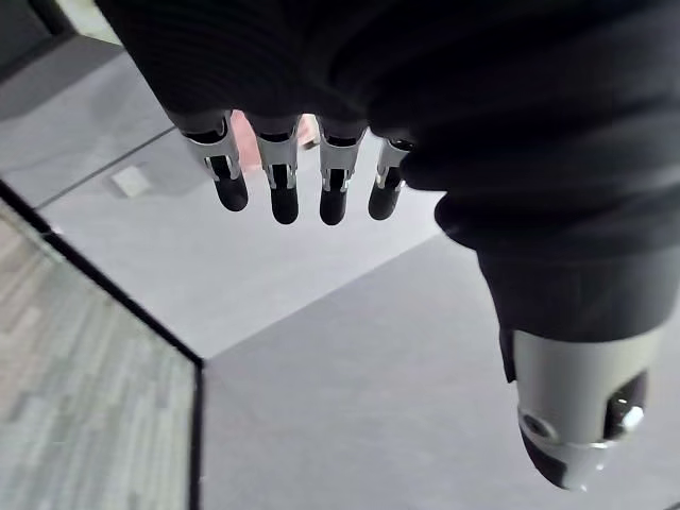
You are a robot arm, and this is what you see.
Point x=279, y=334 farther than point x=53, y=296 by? approximately 460 mm
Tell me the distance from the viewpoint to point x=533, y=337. approximately 80 mm
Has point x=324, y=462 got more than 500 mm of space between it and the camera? yes
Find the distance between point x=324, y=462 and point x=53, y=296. approximately 900 mm
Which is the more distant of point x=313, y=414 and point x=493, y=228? point x=313, y=414
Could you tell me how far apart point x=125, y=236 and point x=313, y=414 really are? approximately 842 mm
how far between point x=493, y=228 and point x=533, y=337 approximately 32 mm
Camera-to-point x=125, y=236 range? approximately 1043 mm
